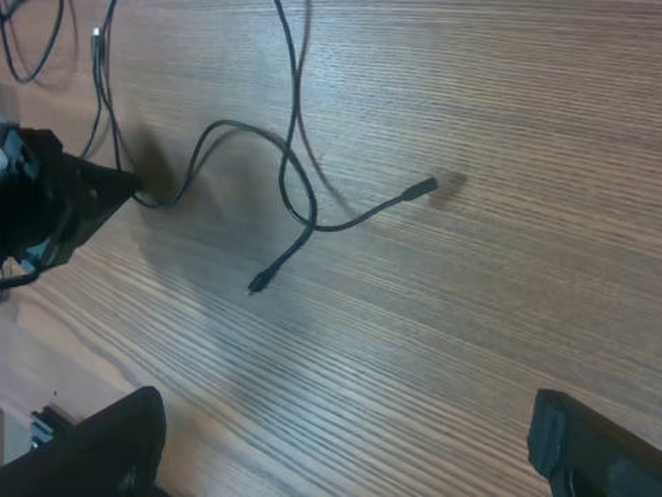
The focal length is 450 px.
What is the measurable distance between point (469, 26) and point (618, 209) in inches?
5.17

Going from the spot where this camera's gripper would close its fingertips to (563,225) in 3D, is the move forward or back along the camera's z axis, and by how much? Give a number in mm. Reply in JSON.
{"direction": "forward", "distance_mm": 146}

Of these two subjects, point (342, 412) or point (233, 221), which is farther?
point (233, 221)

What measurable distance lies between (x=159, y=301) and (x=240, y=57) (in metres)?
0.230

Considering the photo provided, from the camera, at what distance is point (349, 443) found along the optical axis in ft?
1.100

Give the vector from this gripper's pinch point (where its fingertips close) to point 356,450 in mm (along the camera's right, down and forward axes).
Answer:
(15, 116, 238)

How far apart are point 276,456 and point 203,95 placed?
0.301 metres

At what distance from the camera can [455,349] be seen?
28.3 centimetres

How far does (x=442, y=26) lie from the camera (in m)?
0.260

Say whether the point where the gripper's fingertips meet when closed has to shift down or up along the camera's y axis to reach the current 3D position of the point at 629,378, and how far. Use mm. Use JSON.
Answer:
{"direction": "down", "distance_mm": 37}

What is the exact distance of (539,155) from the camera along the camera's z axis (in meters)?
0.243

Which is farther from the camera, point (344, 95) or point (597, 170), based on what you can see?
point (344, 95)

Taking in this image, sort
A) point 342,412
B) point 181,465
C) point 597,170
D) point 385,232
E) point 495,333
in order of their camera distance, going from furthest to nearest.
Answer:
point 181,465 → point 342,412 → point 385,232 → point 495,333 → point 597,170

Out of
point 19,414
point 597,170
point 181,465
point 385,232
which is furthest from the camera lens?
point 19,414

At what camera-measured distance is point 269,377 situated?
367mm

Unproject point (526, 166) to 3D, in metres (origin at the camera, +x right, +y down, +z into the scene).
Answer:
(0.111, -0.047, 0.247)

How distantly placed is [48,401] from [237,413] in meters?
0.308

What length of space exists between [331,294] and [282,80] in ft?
0.518

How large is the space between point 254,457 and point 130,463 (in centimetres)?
33.9

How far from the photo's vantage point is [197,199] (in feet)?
1.247

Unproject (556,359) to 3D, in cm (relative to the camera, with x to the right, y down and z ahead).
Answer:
(13.1, 6.4, 25.2)

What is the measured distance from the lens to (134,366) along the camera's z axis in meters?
0.458

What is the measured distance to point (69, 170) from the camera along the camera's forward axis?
0.331 metres

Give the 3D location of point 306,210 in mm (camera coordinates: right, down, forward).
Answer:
(-17, -28, 326)

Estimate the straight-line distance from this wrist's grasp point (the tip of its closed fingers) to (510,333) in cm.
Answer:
19.9

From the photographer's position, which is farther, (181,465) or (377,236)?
(181,465)

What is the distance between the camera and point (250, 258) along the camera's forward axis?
0.360 meters
